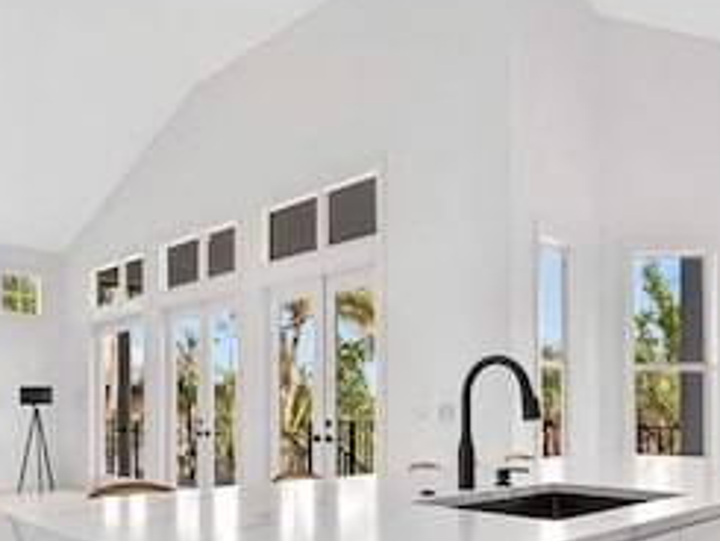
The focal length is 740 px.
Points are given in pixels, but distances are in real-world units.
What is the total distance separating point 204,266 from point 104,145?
1.96 metres

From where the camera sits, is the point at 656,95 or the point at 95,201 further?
the point at 95,201

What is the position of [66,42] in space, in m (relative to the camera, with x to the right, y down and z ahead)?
(-2.68, -2.00, 6.73)

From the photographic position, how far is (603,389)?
5.75 metres

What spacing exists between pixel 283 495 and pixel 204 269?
5443mm

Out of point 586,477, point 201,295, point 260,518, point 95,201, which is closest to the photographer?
point 260,518

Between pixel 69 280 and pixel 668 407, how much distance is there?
715 centimetres

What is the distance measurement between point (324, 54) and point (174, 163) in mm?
2276

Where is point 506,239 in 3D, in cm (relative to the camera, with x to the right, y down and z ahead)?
(85, -14, 482)

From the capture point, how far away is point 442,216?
17.0 ft

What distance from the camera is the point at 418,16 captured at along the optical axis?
5.57m

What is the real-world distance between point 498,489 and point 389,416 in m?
3.14

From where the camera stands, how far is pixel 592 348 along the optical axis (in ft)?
18.7

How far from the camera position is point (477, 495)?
2061 mm

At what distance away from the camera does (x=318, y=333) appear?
604 cm

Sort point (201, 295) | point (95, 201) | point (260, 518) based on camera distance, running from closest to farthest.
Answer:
point (260, 518)
point (201, 295)
point (95, 201)

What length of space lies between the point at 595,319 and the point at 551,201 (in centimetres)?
104

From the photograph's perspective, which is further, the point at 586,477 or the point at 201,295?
the point at 201,295

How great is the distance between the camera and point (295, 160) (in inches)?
251

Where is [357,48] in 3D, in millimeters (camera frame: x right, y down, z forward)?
(-88, -1602, 5981)

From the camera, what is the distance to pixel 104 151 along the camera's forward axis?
805 cm

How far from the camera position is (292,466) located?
243 inches

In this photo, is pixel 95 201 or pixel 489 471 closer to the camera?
pixel 489 471
